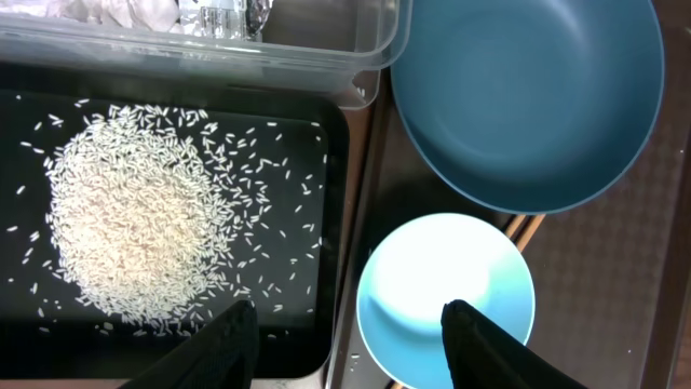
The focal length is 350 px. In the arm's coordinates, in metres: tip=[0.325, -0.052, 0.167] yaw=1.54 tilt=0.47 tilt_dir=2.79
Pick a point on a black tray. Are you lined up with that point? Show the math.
Black tray: pixel (72, 352)
Going straight down, the gripper lands at: (309, 235)
Offset right in the picture ≈ -0.162 m
Offset up in the picture ≈ -0.077 m
Picture right, in the arm's axes = (cos(yaw), sin(yaw)) = (cos(1.54), sin(1.54)) = (0.031, 1.000)
Picture up, in the arm's axes = (-sin(yaw), cos(yaw)) = (-1.000, 0.031)
Move = offset right * picture right + offset up * picture up = -0.162 * (0.031, 1.000) + (-0.077) * (-1.000, 0.031) = (0.072, -0.164) m
Goal = tip + move = (0.325, -0.052) + (0.072, -0.164) = (0.397, -0.216) m
Length of the move = sqrt(0.072^2 + (-0.164)^2) = 0.179 m
Lined up (within 0.02 m)? 0.179 >= 0.02, so no
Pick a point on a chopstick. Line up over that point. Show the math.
Chopstick: pixel (519, 233)
Going straight down, the gripper lands at: (309, 235)
Offset right in the picture ≈ 0.174 m
Offset up in the picture ≈ 0.000 m
Picture right, in the arm's axes = (cos(yaw), sin(yaw)) = (cos(1.54), sin(1.54)) = (0.031, 1.000)
Picture up, in the arm's axes = (-sin(yaw), cos(yaw)) = (-1.000, 0.031)
Move = offset right * picture right + offset up * picture up = 0.174 * (0.031, 1.000) + 0.000 * (-1.000, 0.031) = (0.005, 0.174) m
Goal = tip + move = (0.325, -0.052) + (0.005, 0.174) = (0.330, 0.122) m
Length of the move = sqrt(0.005^2 + 0.174^2) = 0.174 m
Already lined up (within 0.02 m)? 0.174 >= 0.02, so no
